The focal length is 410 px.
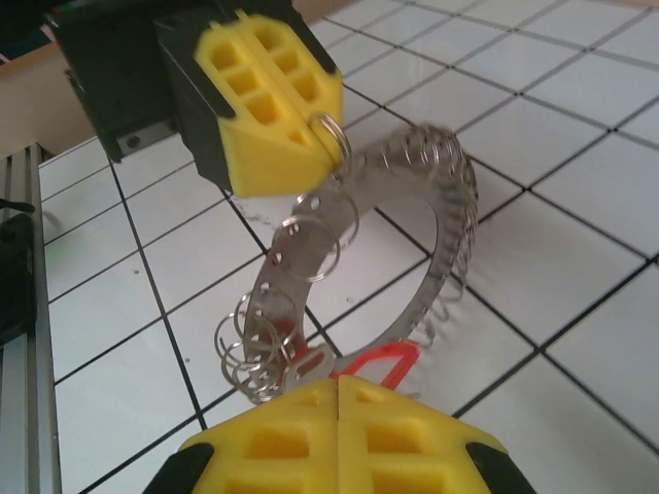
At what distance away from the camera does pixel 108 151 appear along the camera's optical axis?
17.0 centimetres

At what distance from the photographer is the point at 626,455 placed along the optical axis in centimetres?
20.1

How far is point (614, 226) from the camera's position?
0.285 m

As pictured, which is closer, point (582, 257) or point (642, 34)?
point (582, 257)

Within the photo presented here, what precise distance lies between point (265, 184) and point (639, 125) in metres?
0.357

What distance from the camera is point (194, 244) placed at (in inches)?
15.21

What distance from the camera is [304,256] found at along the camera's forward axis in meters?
0.145

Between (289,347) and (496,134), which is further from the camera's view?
(496,134)

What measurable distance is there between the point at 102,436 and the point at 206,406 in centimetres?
7.8

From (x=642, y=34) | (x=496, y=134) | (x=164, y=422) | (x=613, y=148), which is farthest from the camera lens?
(x=642, y=34)

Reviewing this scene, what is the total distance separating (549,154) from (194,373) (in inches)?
13.30

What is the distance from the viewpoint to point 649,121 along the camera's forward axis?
34.0 cm

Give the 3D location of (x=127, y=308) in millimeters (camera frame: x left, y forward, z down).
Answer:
(177, 355, 50)

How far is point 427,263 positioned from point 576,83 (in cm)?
26.0

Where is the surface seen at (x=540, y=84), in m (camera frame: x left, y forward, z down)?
(-0.215, 0.410, -0.169)

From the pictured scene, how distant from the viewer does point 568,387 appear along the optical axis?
227 millimetres

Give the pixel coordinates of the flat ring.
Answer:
(437, 270)

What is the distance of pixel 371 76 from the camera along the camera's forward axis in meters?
0.507
